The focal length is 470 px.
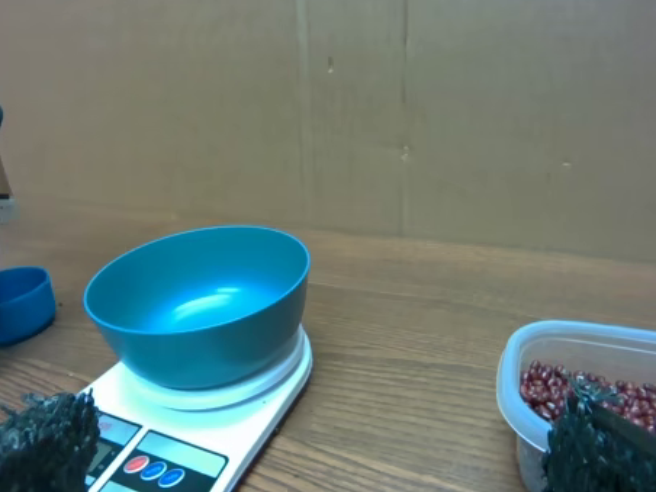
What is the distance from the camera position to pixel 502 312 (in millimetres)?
467

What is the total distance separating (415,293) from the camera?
509 millimetres

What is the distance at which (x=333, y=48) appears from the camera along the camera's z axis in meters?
0.59

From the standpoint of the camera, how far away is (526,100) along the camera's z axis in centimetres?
53.0

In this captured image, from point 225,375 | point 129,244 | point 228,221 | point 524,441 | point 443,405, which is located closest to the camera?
point 524,441

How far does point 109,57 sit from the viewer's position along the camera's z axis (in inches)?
28.47

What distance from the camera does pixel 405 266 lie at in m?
0.57

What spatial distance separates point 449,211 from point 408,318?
0.671ft

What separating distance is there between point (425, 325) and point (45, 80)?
75.4 cm

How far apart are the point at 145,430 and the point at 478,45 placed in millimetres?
502

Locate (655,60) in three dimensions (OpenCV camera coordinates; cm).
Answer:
(33.2, -18.8, 47.1)

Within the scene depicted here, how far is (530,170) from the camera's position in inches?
21.90

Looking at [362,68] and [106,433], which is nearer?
[106,433]

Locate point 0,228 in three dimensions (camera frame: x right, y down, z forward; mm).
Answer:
(-540, -29, 773)

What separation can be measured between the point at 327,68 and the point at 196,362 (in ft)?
1.43

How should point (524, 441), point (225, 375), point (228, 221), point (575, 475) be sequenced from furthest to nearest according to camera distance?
point (228, 221)
point (225, 375)
point (524, 441)
point (575, 475)

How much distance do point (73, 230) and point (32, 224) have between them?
93mm

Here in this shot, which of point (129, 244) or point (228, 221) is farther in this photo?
point (228, 221)

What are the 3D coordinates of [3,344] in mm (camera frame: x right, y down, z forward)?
(-316, 96, 457)

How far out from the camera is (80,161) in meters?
0.83

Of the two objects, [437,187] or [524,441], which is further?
[437,187]

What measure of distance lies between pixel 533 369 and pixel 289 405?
0.17 meters

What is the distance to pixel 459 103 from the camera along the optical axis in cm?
55.9
